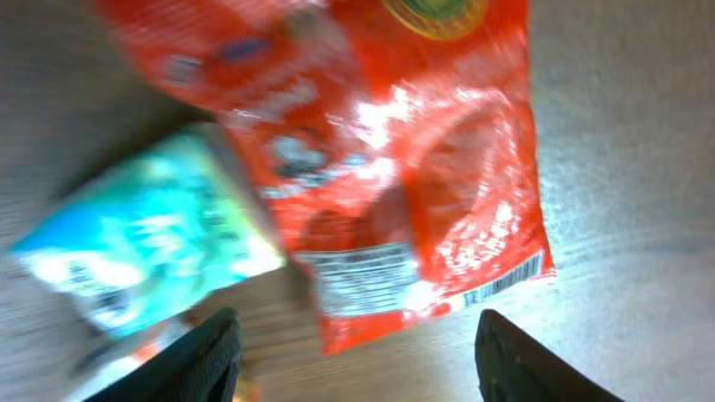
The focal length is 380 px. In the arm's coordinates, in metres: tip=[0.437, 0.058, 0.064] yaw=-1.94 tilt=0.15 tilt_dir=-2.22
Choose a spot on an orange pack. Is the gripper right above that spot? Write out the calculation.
Orange pack: at (366, 89)
Spot straight below the gripper: (339, 238)
Error right in the image ≈ 0.008 m
Error up in the image ≈ 0.051 m
Image right, in the arm's axes = (cos(yaw), sin(yaw)) = (cos(-1.94), sin(-1.94)) = (-0.361, -0.933)
Image up, in the arm's axes = (-sin(yaw), cos(yaw)) = (0.933, -0.361)
Move = error right · image right + error up · image up = 0.008 · (-0.361, -0.933) + 0.051 · (0.933, -0.361) = (0.045, -0.026) m
New position = tip + move = (0.437, 0.058) + (0.045, -0.026) = (0.482, 0.032) m
Length of the move = √(0.045² + (-0.026)²) = 0.052 m
Lined up (within 0.02 m)? 0.052 ≥ 0.02, so no
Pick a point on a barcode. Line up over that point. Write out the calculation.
Barcode: at (529, 270)
Spot straight below the gripper: (339, 238)
Error right in the image ≈ 0.076 m
Error up in the image ≈ -0.023 m
Image right, in the arm's axes = (cos(yaw), sin(yaw)) = (cos(-1.94), sin(-1.94)) = (-0.361, -0.933)
Image up, in the arm's axes = (-sin(yaw), cos(yaw)) = (0.933, -0.361)
Move = error right · image right + error up · image up = 0.076 · (-0.361, -0.933) + (-0.023) · (0.933, -0.361) = (-0.049, -0.063) m
New position = tip + move = (0.437, 0.058) + (-0.049, -0.063) = (0.388, -0.005) m
Length of the move = √((-0.049)² + (-0.063)²) = 0.080 m
Lined up before the move (within 0.02 m)? 0.080 ≥ 0.02, so no
